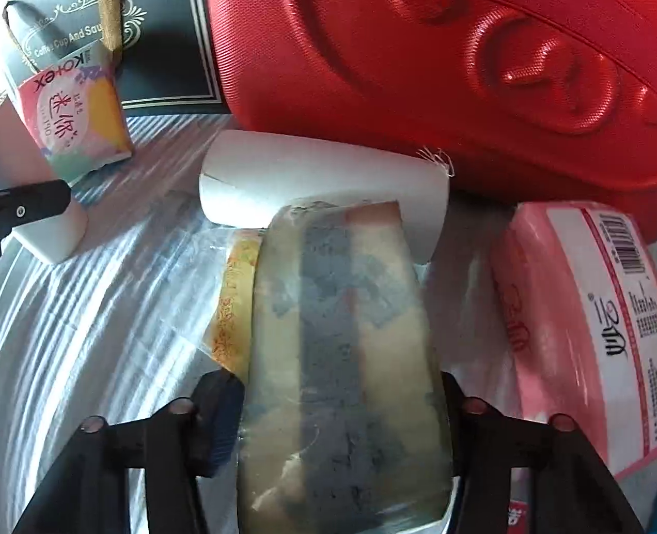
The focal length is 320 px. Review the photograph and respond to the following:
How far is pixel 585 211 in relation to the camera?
10.3cm

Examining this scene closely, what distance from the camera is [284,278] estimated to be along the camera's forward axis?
0.328 feet

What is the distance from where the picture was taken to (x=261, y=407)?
79mm

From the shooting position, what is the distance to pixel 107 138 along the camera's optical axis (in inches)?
6.22

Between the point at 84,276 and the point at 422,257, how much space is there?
176 millimetres

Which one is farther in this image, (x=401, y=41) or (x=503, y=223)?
(x=503, y=223)

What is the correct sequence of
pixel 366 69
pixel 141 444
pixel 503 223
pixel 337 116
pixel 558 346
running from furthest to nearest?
pixel 503 223 → pixel 337 116 → pixel 366 69 → pixel 558 346 → pixel 141 444

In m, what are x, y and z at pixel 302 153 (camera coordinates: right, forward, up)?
(-0.011, 0.126, 0.047)

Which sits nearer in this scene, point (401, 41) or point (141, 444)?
point (141, 444)

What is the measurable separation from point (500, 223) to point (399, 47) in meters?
0.112

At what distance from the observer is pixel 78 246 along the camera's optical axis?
0.149m

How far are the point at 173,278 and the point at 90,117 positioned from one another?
0.127 metres

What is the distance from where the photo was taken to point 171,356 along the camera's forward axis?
122mm

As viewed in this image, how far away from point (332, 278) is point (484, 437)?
0.210 ft

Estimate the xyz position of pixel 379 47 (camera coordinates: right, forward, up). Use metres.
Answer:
(0.020, 0.100, 0.084)

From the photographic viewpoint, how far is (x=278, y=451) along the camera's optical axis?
0.070 metres

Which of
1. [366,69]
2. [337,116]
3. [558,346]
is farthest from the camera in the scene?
[337,116]

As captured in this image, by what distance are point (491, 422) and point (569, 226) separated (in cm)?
8.3

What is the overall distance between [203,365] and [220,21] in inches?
6.10

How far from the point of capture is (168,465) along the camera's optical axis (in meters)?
0.057

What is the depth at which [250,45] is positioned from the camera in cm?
11.2

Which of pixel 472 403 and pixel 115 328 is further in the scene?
pixel 115 328

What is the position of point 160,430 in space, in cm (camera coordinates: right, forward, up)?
(-4.5, 6.8, -4.4)
